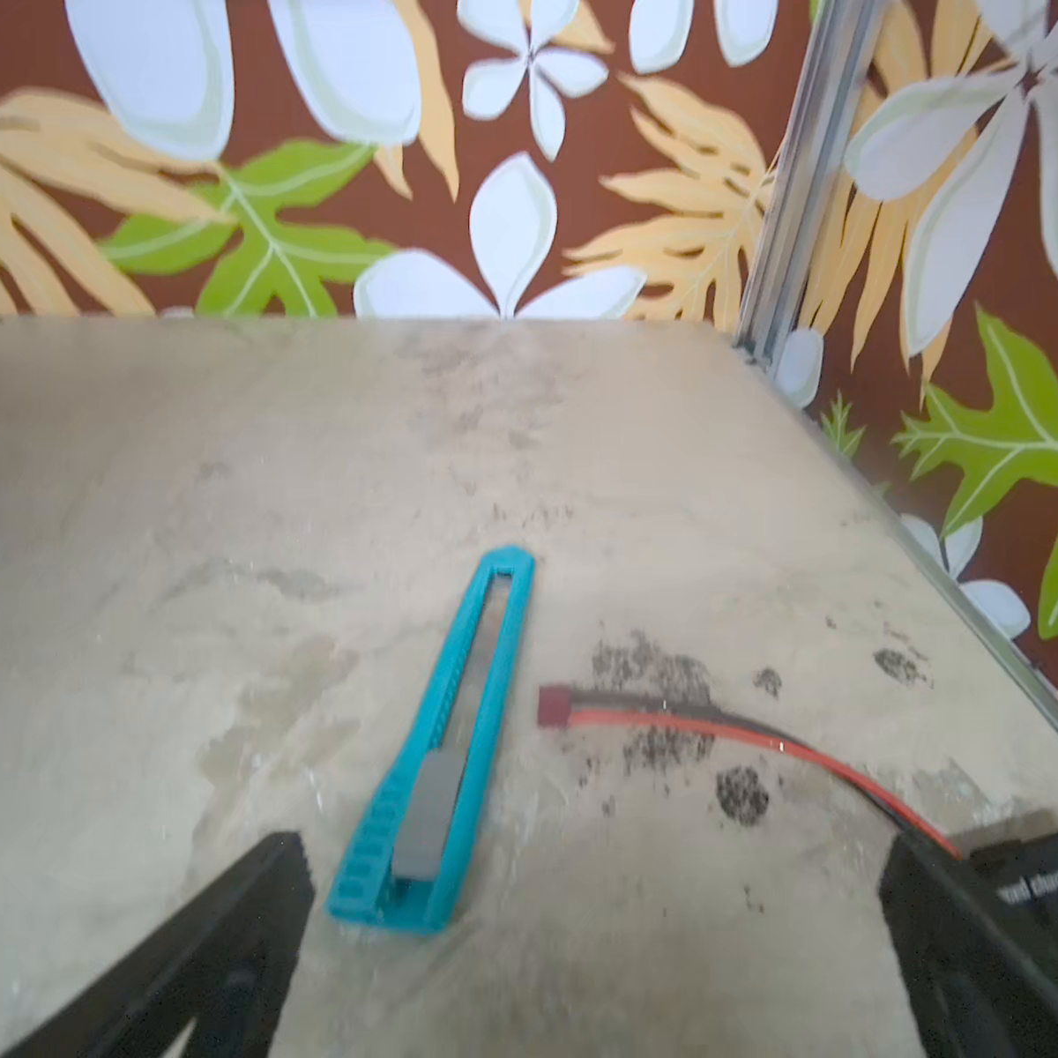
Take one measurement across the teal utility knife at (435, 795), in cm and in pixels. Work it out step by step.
Physical span ≈ 13.1 cm
Edges: (380, 926), (533, 565)
Span in pixels = √((533 − 380)² + (926 − 565)²) = 392 px
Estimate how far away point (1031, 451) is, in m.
0.318
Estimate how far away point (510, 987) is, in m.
0.156
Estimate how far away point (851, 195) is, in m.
0.438
